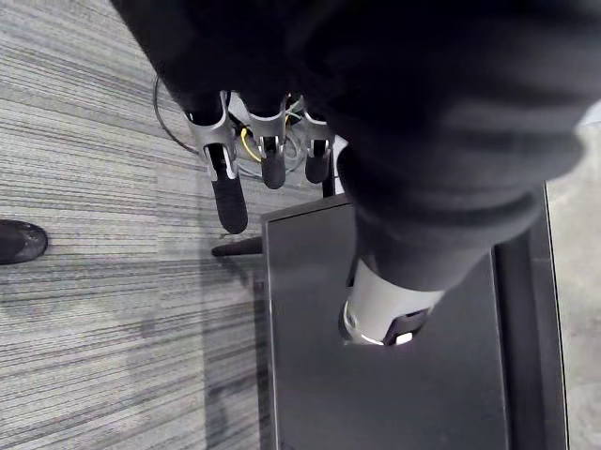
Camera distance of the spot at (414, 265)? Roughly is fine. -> ~6 cm.
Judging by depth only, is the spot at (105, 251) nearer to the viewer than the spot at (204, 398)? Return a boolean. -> True
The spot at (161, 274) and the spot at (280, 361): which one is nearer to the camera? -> The spot at (280, 361).
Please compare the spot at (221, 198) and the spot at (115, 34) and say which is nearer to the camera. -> The spot at (221, 198).
